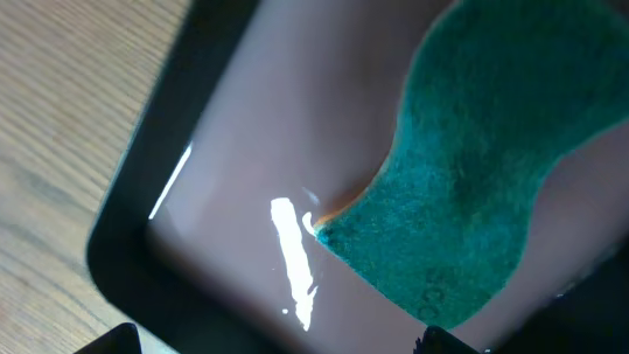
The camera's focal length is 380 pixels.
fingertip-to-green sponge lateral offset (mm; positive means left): -79
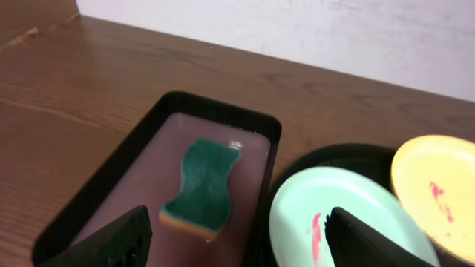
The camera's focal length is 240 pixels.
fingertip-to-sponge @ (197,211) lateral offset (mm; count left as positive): 44
